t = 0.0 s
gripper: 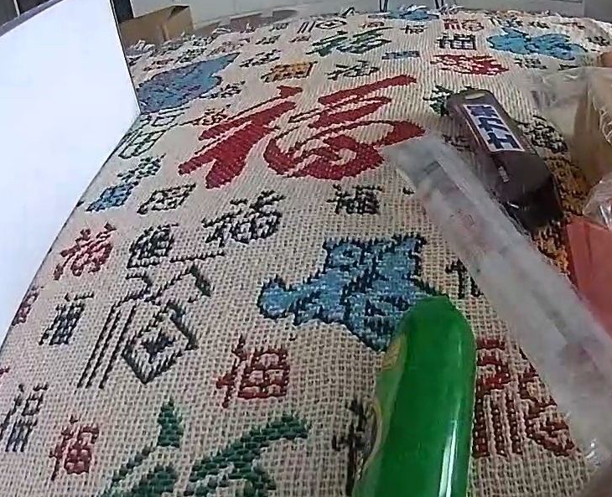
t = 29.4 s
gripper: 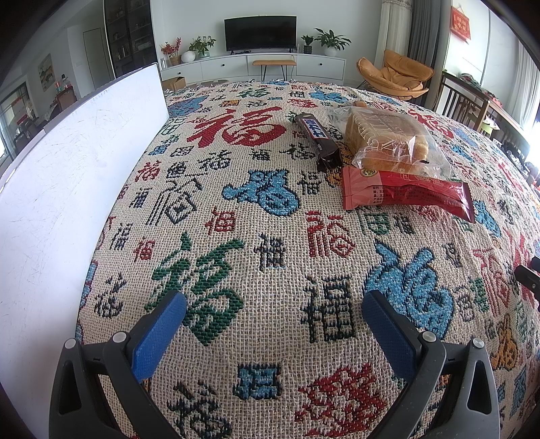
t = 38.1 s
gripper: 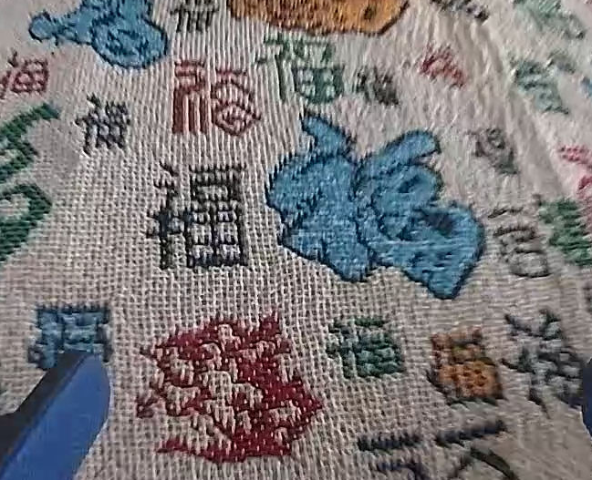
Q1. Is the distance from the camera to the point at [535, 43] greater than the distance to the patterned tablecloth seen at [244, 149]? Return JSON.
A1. {"result": true}

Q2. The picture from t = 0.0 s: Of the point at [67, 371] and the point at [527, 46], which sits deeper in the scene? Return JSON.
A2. {"result": "point at [527, 46]"}

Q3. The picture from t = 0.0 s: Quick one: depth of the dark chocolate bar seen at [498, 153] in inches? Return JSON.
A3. {"result_in": 7.1}

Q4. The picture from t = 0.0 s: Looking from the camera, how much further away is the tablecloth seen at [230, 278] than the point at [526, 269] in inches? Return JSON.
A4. {"result_in": 1.8}

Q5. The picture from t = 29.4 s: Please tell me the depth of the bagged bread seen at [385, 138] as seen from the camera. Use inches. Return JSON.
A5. {"result_in": 5.7}

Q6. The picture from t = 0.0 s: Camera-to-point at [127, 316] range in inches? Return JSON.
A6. {"result_in": 6.9}

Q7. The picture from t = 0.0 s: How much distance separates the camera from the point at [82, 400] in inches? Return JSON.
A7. {"result_in": 5.9}

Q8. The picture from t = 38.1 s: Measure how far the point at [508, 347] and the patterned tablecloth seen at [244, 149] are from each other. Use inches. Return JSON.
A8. {"result_in": 4.5}

